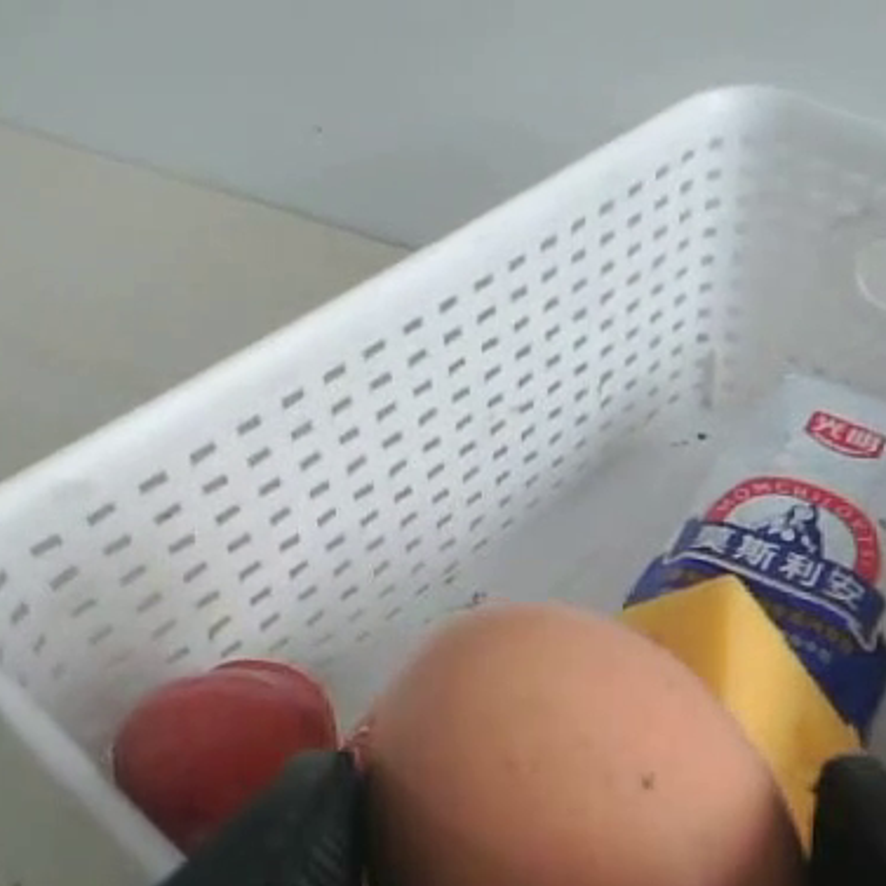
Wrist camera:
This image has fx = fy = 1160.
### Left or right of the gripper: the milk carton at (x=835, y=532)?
Right

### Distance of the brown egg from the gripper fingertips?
Approximately 2.2 cm

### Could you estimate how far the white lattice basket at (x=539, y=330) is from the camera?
Approximately 25.8 cm

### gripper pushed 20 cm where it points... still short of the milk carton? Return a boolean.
False

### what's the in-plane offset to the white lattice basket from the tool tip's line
Left by 0.7 cm, then up by 2.1 cm

